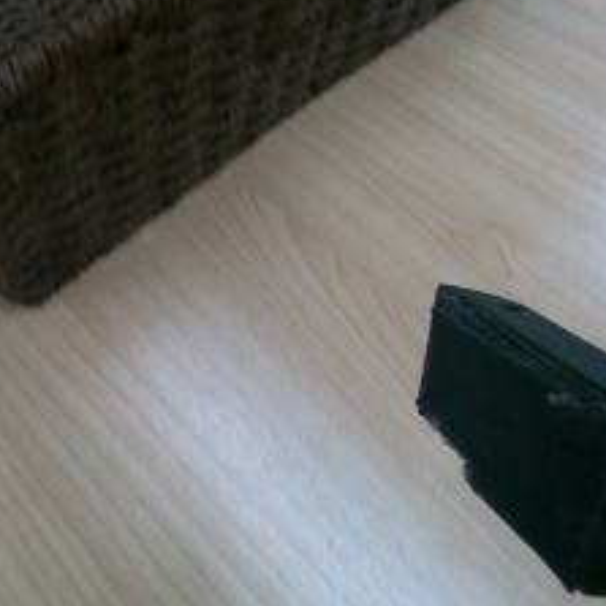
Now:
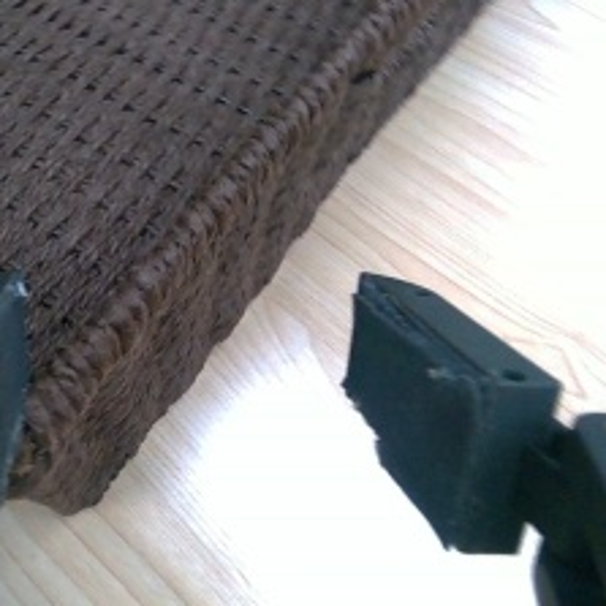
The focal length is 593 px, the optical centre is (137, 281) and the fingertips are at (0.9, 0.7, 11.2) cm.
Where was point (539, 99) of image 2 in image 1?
[531, 72]
